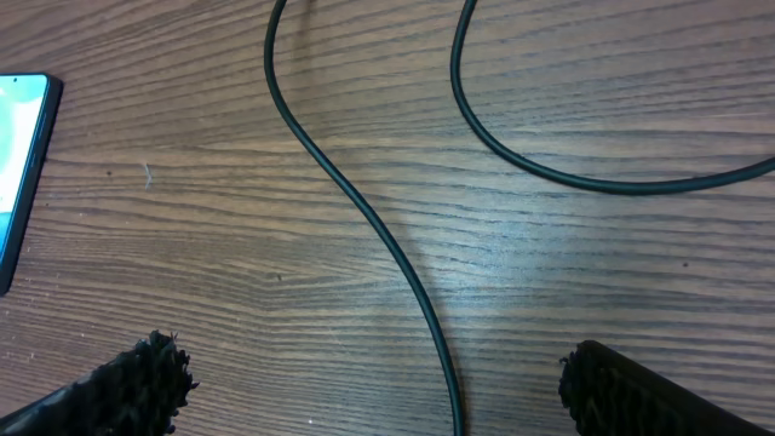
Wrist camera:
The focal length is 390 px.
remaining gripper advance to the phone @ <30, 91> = 8.4 inches
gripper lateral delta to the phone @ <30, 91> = left: 9.9 inches
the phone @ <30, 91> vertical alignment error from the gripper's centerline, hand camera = up: 1.4 inches
